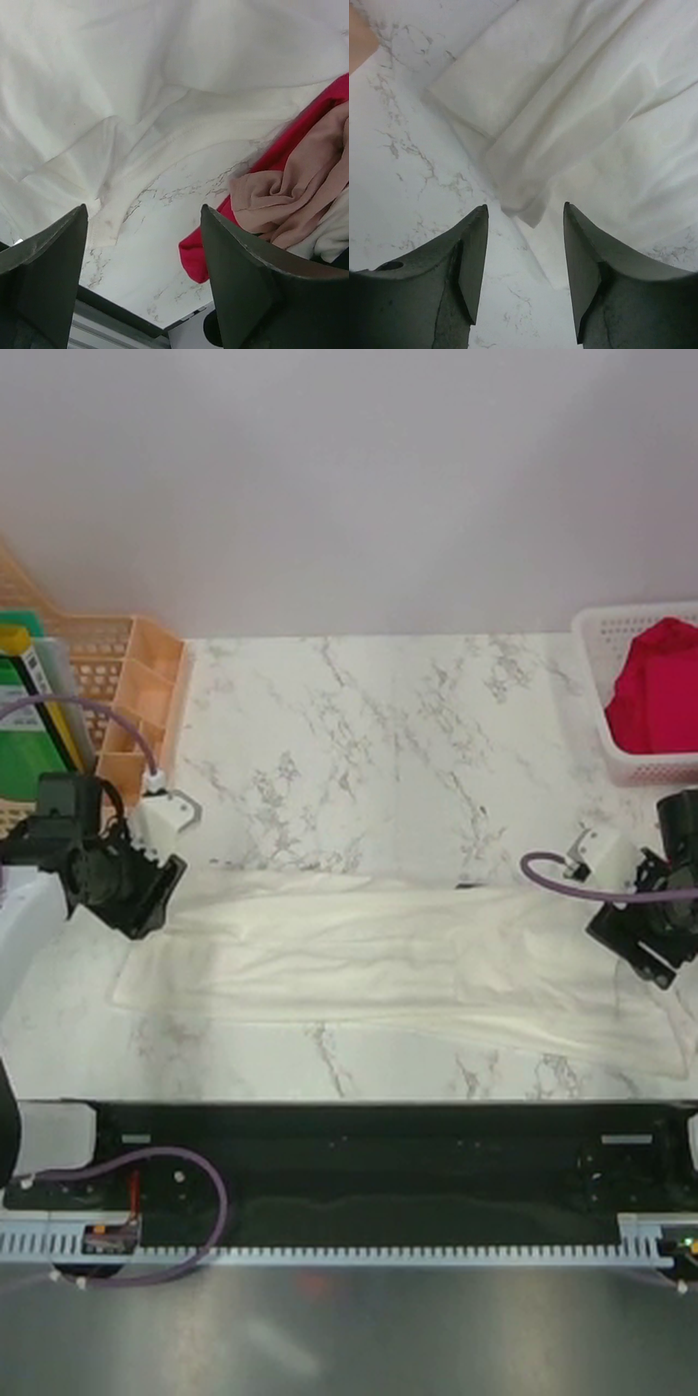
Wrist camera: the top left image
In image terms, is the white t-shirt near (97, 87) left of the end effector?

Yes.

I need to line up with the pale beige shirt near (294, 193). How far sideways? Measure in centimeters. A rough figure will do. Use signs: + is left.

-11

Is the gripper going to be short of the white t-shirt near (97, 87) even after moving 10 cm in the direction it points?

No.

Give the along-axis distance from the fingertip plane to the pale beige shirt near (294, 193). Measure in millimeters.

40

